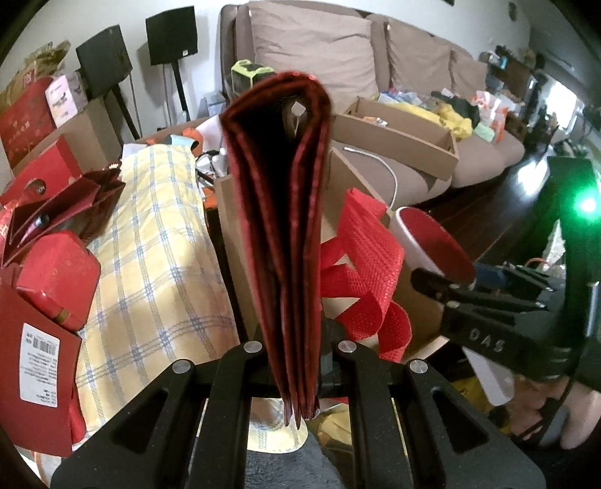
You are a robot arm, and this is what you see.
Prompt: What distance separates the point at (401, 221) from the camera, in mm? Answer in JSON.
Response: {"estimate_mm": 194}

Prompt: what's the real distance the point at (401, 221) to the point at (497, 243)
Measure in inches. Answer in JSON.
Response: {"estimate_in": 50.1}

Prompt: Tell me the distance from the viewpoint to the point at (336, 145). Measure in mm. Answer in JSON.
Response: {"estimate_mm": 628}

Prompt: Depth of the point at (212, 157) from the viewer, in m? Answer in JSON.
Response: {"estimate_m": 0.609}

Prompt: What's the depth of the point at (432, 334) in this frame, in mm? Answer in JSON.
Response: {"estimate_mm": 257}

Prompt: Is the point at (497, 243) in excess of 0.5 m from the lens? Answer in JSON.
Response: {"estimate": true}

